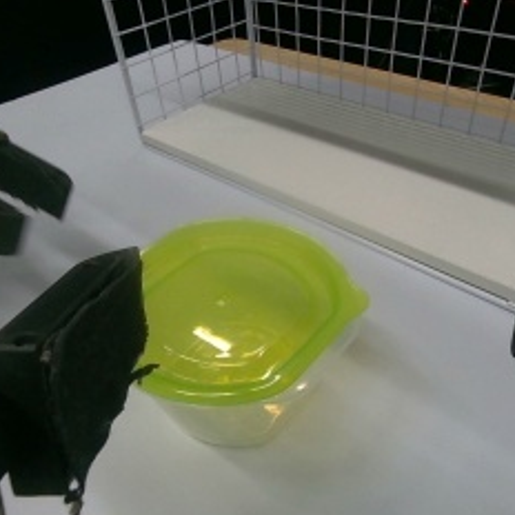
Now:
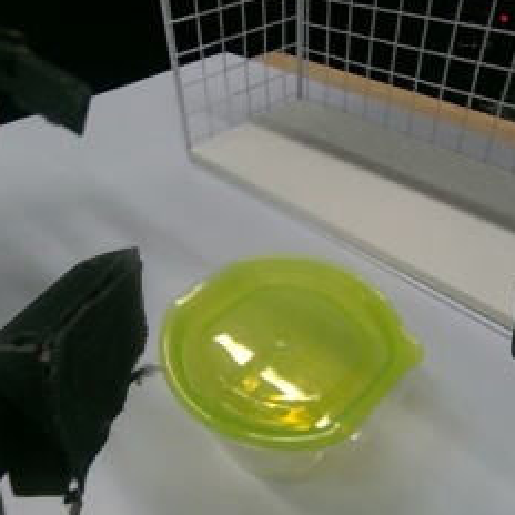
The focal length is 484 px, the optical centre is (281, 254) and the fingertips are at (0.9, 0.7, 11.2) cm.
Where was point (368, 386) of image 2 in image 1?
[311, 337]
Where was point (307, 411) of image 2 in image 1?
[248, 367]
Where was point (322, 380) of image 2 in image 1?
[266, 336]
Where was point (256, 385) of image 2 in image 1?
[196, 346]
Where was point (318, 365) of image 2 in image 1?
[261, 322]
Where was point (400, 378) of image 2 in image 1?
[345, 326]
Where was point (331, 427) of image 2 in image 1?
[272, 379]
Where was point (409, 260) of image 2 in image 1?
[363, 223]
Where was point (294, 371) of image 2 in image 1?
[236, 330]
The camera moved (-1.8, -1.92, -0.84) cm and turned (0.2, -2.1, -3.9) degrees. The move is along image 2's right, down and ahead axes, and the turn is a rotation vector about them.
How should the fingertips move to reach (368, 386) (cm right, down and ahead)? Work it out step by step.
Same point in image 1: (311, 337)
Lens distortion: small
With the camera's turn undone = (311, 337) rotated by (-0.2, 2.1, 3.9) degrees = (323, 341)
Disparity in x = 323 - 368 = -45 px
Pixels from centre = 323 - 281 = 42 px
Depth = (focal length × move right - pixels from centre × move ahead) / disparity = (484 × (-1.8) - 42 × (-0.84)) / (-45) = (-871.2 - (-35.28)) / (-45) = -835.92 / (-45) = 18.6 cm
Right of the camera = (x - centre x) × depth / focal length = (368 - 281) × 18.6 / 484 = 3.3 cm
Down from the camera = (y - centre y) × depth / focal length = (386 - 254) × 18.6 / 484 = 5.1 cm
Offset = (right, down, depth) - fingertips = (3.3, 5.1, 18.6) - (0.9, 0.7, 11.2) = (2.4, 4.4, 7.4) cm
Between the fingers? no
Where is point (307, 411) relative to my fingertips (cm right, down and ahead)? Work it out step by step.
Same point in image 1: (248, 367)
Lens distortion: small
With the camera's turn undone = (248, 367) rotated by (-0.2, 2.1, 3.9) degrees = (258, 367)
Disparity in x = 258 - 307 = -49 px
Pixels from centre = 258 - 281 = -23 px
Depth = (focal length × move right - pixels from centre × move ahead) / disparity = (484 × (-1.8) - (-23) × (-0.84)) / (-49) = (-871.2 - 19.32) / (-49) = -890.52 / (-49) = 18.2 cm
Right of the camera = (x - centre x) × depth / focal length = (307 - 281) × 18.2 / 484 = 1.0 cm
Down from the camera = (y - centre y) × depth / focal length = (411 - 254) × 18.2 / 484 = 5.9 cm
Offset = (right, down, depth) - fingertips = (1.0, 5.9, 18.2) - (0.9, 0.7, 11.2) = (0.1, 5.2, 7.0) cm
Between the fingers? no
